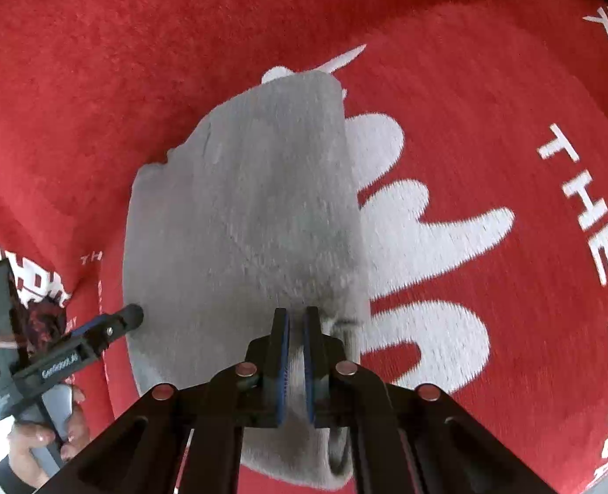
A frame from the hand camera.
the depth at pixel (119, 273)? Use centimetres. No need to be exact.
37
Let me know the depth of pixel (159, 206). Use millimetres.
247
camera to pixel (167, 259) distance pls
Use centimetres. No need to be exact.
22
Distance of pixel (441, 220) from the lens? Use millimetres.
155
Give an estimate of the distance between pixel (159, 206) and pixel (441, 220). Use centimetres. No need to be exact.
25
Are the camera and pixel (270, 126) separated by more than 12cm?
Yes.
